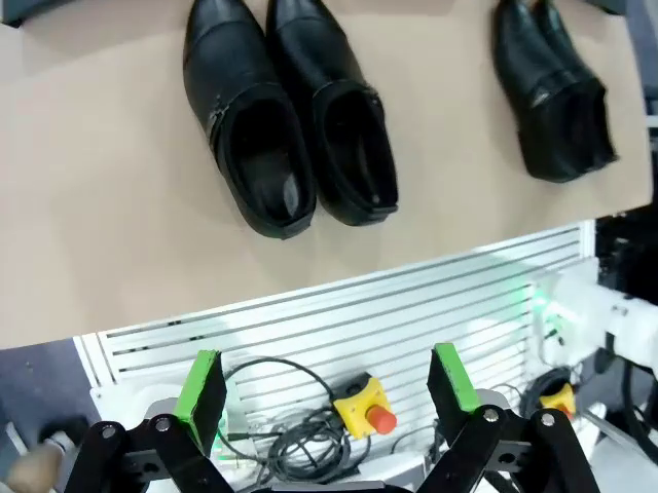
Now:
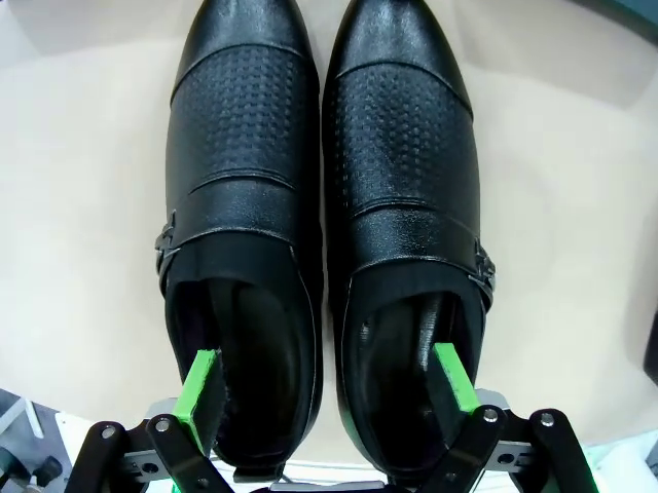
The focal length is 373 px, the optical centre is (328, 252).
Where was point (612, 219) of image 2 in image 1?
[454, 78]
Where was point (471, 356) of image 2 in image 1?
[382, 133]
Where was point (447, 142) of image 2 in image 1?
[336, 47]
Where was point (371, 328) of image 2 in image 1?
[327, 121]
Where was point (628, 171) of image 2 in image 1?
[456, 48]
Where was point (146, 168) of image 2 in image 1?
[167, 111]
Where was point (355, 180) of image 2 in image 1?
[298, 69]
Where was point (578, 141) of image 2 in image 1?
[415, 39]
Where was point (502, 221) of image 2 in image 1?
[382, 92]
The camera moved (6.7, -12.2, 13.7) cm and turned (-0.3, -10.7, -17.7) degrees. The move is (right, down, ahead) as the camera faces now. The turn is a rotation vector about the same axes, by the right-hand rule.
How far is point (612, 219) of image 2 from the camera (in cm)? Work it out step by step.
In image 1: (454, 78)
Lens distortion: too large to triangulate
Estimated depth ≈ 22.6 cm
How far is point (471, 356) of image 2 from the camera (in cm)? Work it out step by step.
In image 1: (382, 133)
Lens distortion: too large to triangulate
Estimated depth ≈ 15.1 cm
